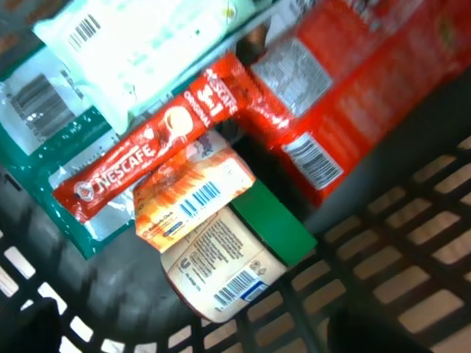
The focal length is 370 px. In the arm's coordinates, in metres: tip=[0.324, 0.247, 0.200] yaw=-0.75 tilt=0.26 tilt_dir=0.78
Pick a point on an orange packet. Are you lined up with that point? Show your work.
Orange packet: pixel (205, 176)
Where the gripper would land: (187, 209)
Offset right in the picture ≈ 0.010 m
Offset up in the picture ≈ 0.019 m
Picture right, in the arm's axes = (cos(yaw), sin(yaw)) = (cos(-0.75), sin(-0.75)) = (0.732, -0.682)
Picture up, in the arm's axes = (-sin(yaw), cos(yaw)) = (0.682, 0.732)
Move = offset right · picture right + offset up · picture up = 0.010 · (0.732, -0.682) + 0.019 · (0.682, 0.732) = (0.020, 0.007) m
Target = tip + move = (0.324, 0.247) + (0.020, 0.007) = (0.344, 0.254) m
Length of the move = √(0.020² + 0.007²) = 0.021 m
Lined up (within 0.02 m)? 0.021 ≥ 0.02, so no
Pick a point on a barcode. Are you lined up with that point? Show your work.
Barcode: pixel (317, 166)
Where the gripper would land: (187, 209)
Offset right in the picture ≈ 0.086 m
Offset up in the picture ≈ 0.021 m
Picture right, in the arm's axes = (cos(yaw), sin(yaw)) = (cos(-0.75), sin(-0.75)) = (0.732, -0.682)
Picture up, in the arm's axes = (-sin(yaw), cos(yaw)) = (0.682, 0.732)
Move = offset right · picture right + offset up · picture up = 0.086 · (0.732, -0.682) + 0.021 · (0.682, 0.732) = (0.077, -0.043) m
Target = tip + move = (0.324, 0.247) + (0.077, -0.043) = (0.401, 0.204) m
Length of the move = √(0.077² + (-0.043)²) = 0.088 m
Lined up (within 0.02 m)? 0.088 ≥ 0.02, so no
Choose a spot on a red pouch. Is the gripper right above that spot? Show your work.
Red pouch: pixel (223, 90)
Where the gripper would land: (187, 209)
Offset right in the picture ≈ 0.022 m
Offset up in the picture ≈ 0.068 m
Picture right, in the arm's axes = (cos(yaw), sin(yaw)) = (cos(-0.75), sin(-0.75)) = (0.732, -0.682)
Picture up, in the arm's axes = (-sin(yaw), cos(yaw)) = (0.682, 0.732)
Move = offset right · picture right + offset up · picture up = 0.022 · (0.732, -0.682) + 0.068 · (0.682, 0.732) = (0.062, 0.035) m
Target = tip + move = (0.324, 0.247) + (0.062, 0.035) = (0.386, 0.282) m
Length of the move = √(0.062² + 0.035²) = 0.071 m
Lined up (within 0.02 m)? 0.071 ≥ 0.02, so no
